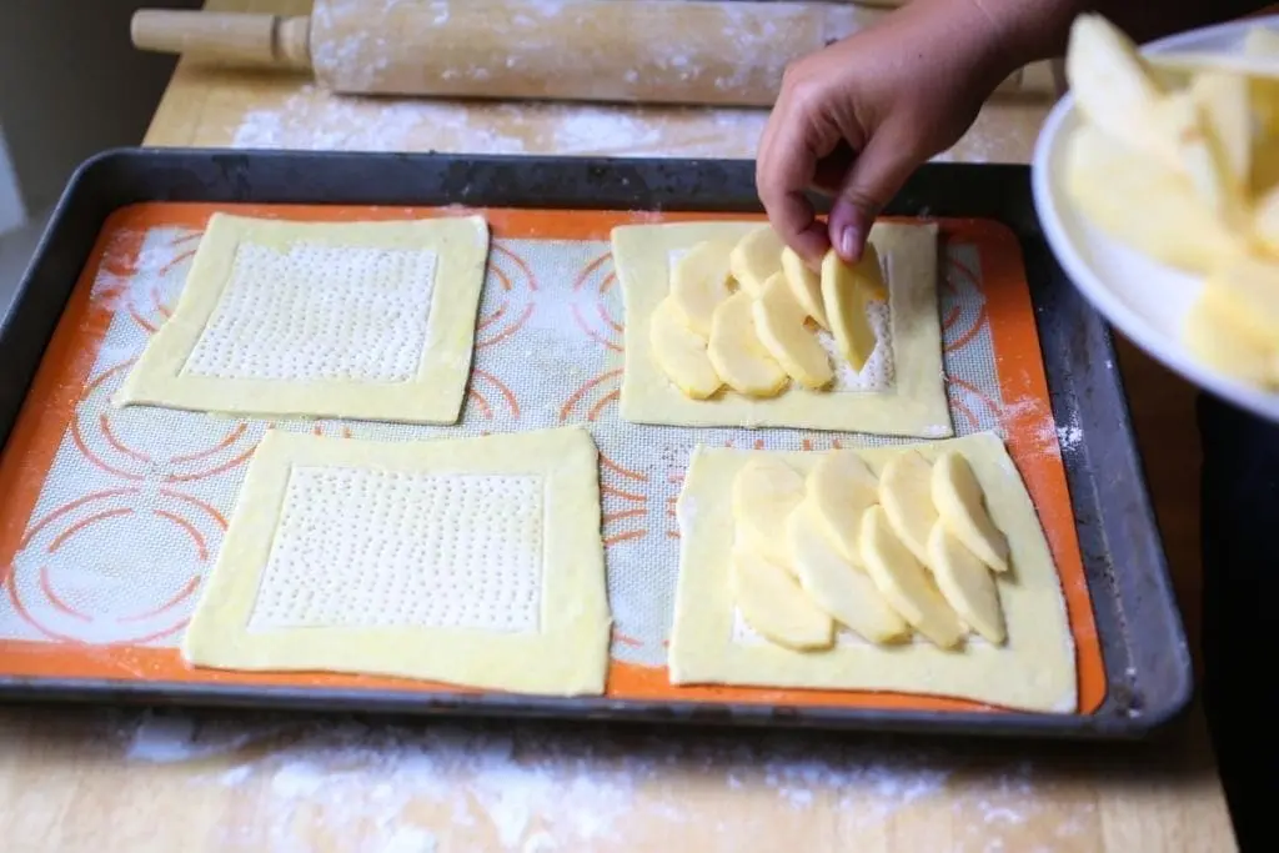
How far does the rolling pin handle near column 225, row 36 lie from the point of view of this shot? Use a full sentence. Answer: In camera coordinates, the rolling pin handle near column 225, row 36 has a depth of 951 millimetres.
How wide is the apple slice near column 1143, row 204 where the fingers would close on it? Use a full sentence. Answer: For the apple slice near column 1143, row 204, the width is 30 millimetres.
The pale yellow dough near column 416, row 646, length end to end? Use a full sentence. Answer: Taking its longest dimension, the pale yellow dough near column 416, row 646 measures about 159 millimetres.
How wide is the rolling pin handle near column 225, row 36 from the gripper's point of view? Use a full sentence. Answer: The span of the rolling pin handle near column 225, row 36 from edge to edge is 25 millimetres.
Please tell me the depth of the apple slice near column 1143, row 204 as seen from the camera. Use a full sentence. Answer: In this image, the depth of the apple slice near column 1143, row 204 is roughly 601 millimetres.
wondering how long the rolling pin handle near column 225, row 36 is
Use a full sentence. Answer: A ruler laid along the rolling pin handle near column 225, row 36 would read about 95 millimetres.
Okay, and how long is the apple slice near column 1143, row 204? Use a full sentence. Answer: The longest side of the apple slice near column 1143, row 204 is approximately 64 millimetres.
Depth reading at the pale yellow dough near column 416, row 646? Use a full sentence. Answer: The camera is separated from the pale yellow dough near column 416, row 646 by 714 millimetres.
